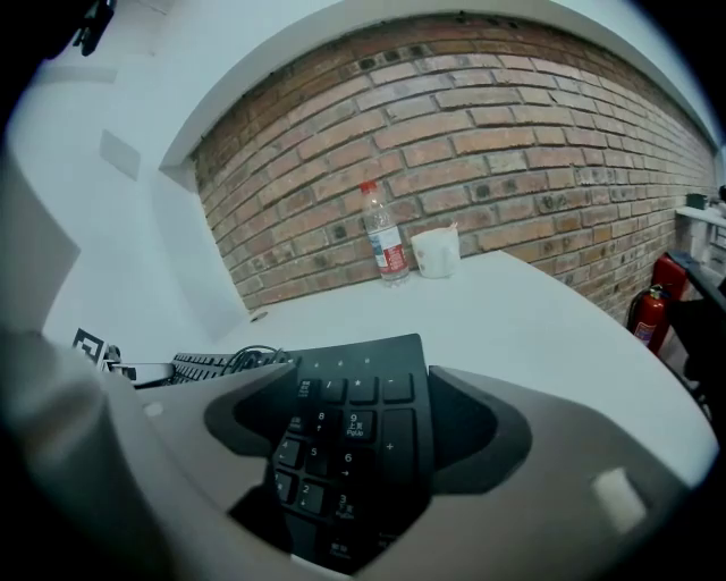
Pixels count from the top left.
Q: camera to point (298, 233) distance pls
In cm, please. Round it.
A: 45 centimeters.
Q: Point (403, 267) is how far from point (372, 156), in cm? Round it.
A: 27 centimeters.
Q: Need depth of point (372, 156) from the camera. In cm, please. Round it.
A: 34 centimeters.
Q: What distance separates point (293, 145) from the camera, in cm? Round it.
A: 36 centimeters.
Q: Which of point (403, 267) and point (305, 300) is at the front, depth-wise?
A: Point (403, 267).
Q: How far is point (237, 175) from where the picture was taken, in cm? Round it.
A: 42 centimeters.
